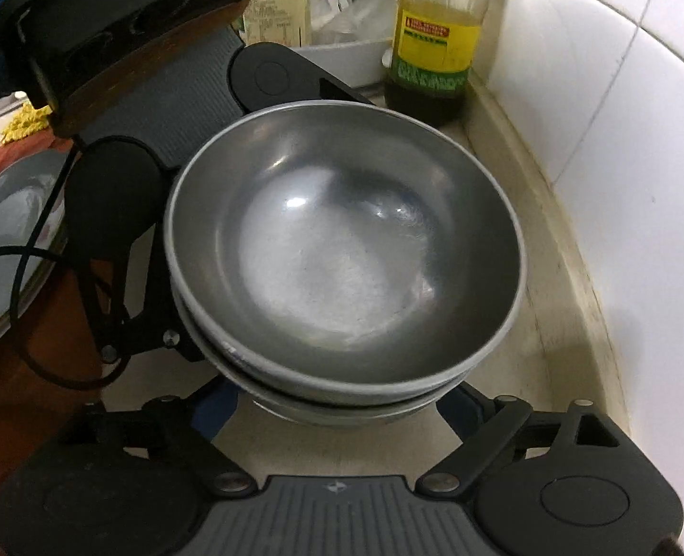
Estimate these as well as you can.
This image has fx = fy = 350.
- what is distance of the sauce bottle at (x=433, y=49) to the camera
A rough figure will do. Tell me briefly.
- In camera coordinates, the sauce bottle at (x=433, y=49) has a depth of 9 in.
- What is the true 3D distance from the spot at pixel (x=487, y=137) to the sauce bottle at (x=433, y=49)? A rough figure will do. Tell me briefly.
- Going straight from the spot at pixel (x=487, y=137) to the sauce bottle at (x=433, y=49) covers 3 in.
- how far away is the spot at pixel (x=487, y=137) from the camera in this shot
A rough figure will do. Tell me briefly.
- The spot at pixel (x=487, y=137) is at a depth of 10 in.
